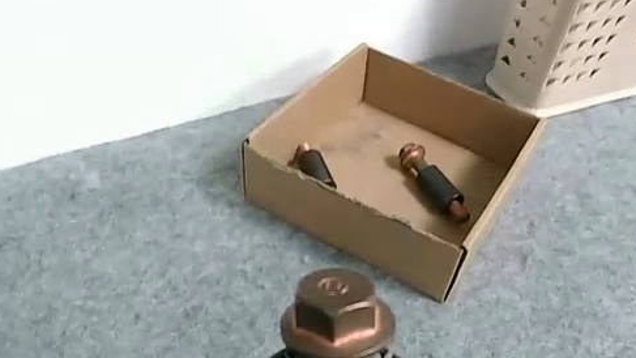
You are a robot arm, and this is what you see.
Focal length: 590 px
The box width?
approx. 0.153 m
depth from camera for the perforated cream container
approx. 0.453 m
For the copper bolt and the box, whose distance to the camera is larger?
the box
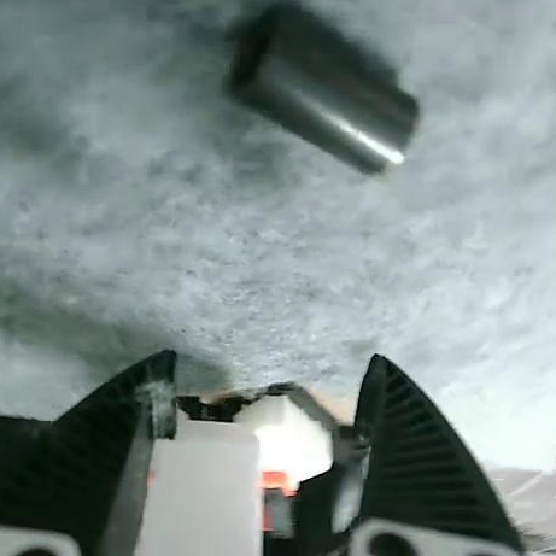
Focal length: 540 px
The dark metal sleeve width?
approx. 0.021 m
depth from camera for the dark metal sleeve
approx. 0.097 m
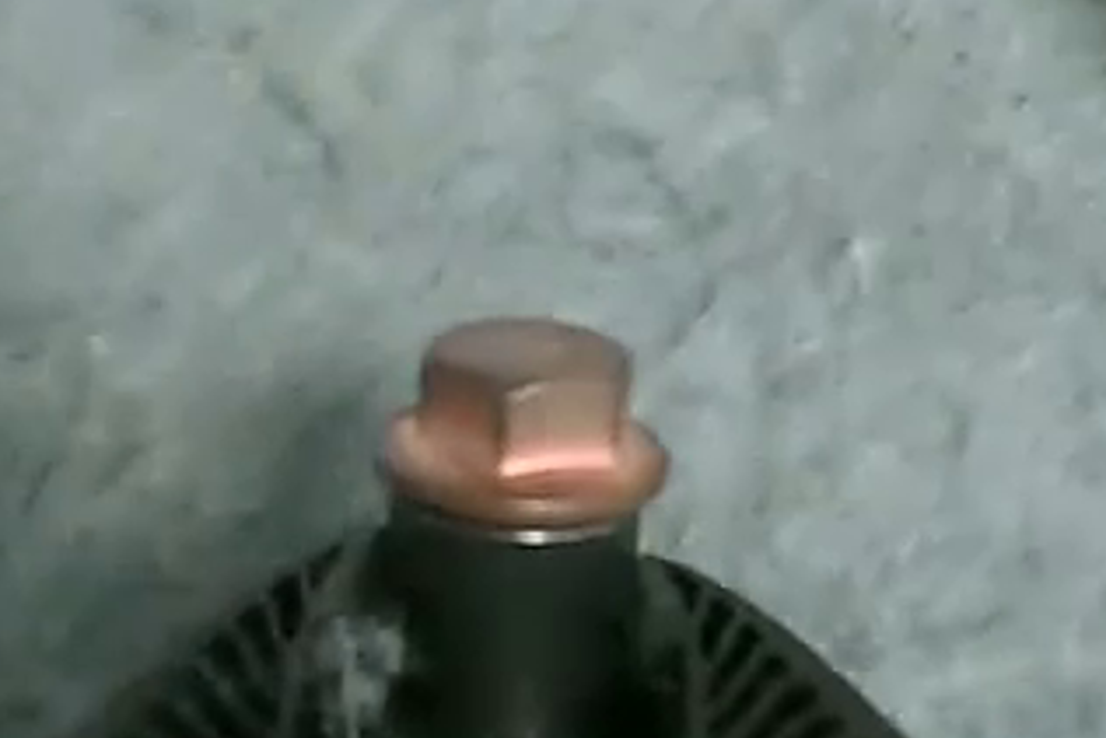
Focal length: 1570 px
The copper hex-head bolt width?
approx. 0.017 m
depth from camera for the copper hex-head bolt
approx. 0.103 m
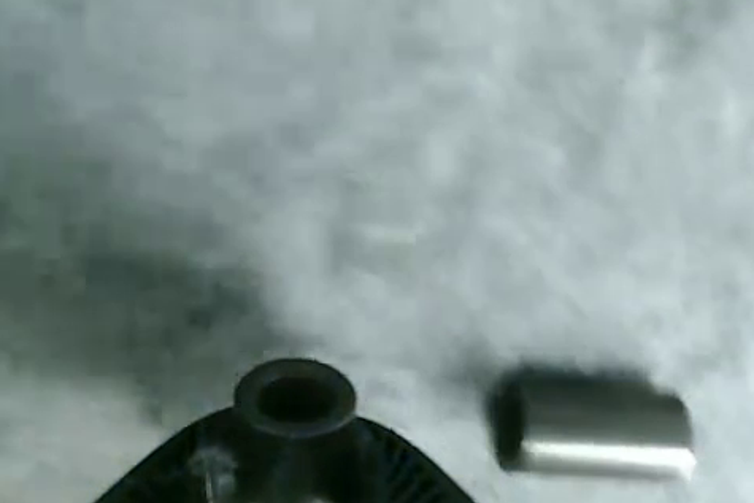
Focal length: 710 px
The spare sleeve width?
approx. 0.019 m
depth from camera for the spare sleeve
approx. 0.128 m
